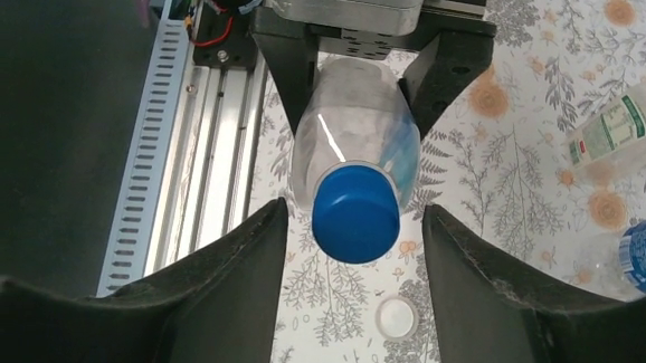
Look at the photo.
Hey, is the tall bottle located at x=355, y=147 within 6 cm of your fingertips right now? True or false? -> True
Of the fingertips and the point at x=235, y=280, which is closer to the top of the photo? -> The fingertips
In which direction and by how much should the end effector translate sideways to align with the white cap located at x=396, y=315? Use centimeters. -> right 3.6
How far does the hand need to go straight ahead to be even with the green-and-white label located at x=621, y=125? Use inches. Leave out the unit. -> 7.7
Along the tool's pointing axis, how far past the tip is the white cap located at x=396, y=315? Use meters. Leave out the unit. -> 0.075
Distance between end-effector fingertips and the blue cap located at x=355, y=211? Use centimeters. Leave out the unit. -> 0.5
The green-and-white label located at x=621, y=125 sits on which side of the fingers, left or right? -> right
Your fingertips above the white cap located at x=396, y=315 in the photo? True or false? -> True
